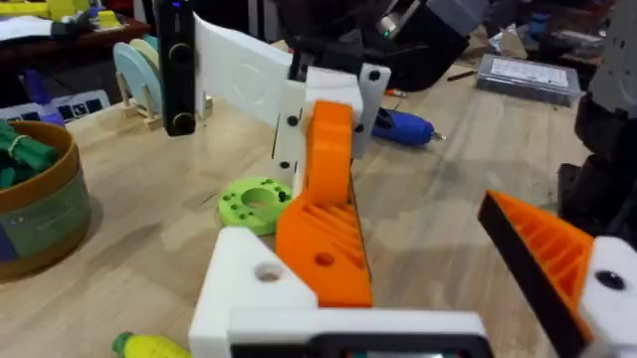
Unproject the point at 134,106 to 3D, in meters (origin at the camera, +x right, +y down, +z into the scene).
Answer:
(-0.304, -0.127, 0.608)

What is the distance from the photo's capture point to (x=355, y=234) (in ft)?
0.535

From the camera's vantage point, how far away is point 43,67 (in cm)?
130.8

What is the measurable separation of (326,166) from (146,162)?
1.334ft

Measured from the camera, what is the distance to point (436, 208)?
45.2cm

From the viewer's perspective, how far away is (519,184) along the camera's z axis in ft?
1.650

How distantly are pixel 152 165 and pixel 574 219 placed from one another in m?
0.537

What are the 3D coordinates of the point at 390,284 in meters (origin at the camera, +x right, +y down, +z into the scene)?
(0.073, 0.100, 0.354)

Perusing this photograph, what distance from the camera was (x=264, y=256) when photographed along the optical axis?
0.109 m

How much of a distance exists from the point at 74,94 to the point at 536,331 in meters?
1.648

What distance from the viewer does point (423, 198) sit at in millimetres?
467

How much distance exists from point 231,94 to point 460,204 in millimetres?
317

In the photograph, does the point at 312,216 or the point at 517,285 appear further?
the point at 517,285

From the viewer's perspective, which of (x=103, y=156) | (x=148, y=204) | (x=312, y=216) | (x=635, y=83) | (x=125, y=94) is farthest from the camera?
(x=125, y=94)

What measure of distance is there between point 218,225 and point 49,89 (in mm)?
1361

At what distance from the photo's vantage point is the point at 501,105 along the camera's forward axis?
71.6 cm

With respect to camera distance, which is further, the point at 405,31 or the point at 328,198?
the point at 405,31

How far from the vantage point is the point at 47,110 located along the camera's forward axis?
481 millimetres

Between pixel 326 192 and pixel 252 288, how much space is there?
8.3 centimetres

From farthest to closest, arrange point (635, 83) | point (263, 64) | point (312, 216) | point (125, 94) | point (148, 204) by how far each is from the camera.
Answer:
point (125, 94) > point (148, 204) > point (635, 83) > point (263, 64) > point (312, 216)

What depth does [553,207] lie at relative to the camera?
0.464 meters

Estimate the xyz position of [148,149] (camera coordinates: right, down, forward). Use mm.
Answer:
(-243, -48, 527)

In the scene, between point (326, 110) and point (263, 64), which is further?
point (263, 64)
